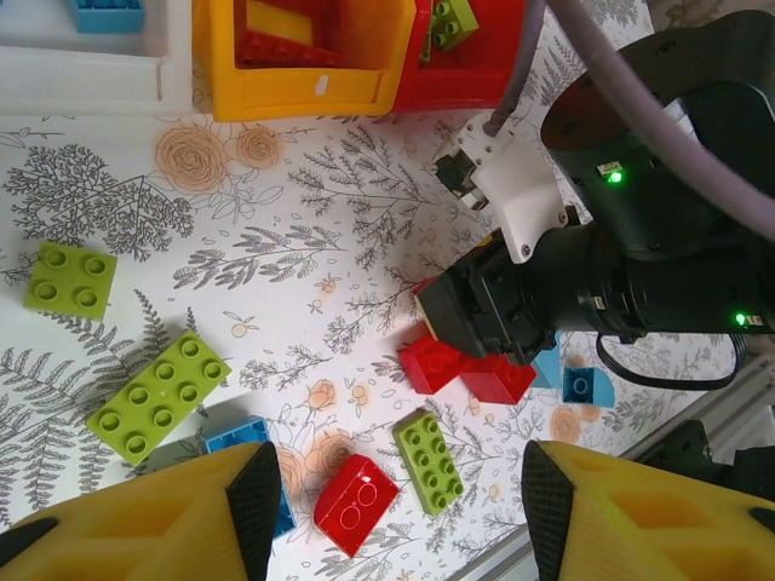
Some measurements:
Turn this picture upside down. Is the lime green lego at column 147, row 410 then on the left or right of the lime green studded plastic brick at column 420, row 442? Answer: Right.
If a scanner moves across this frame left to right, which of the lime green studded plastic brick at column 420, row 442 or the blue plastic brick at column 251, row 432 gets scanned earlier? Answer: The blue plastic brick.
If the lime green lego at column 147, row 410 must leave the photo by the nearest side, which way does it travel, left or right? Answer: Left.
